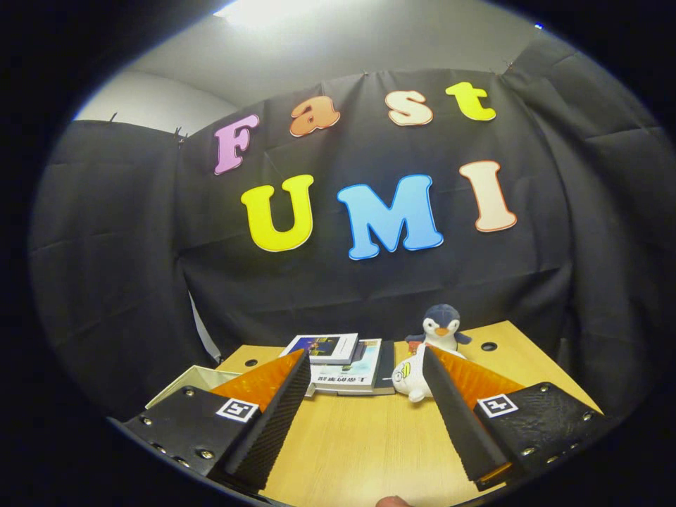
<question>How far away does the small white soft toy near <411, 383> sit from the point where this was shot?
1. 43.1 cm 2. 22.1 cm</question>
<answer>1</answer>
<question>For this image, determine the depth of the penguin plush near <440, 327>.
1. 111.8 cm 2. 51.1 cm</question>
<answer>2</answer>
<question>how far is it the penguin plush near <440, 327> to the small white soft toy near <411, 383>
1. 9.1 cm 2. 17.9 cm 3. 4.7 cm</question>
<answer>2</answer>
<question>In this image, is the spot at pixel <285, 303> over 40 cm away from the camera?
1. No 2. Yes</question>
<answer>2</answer>
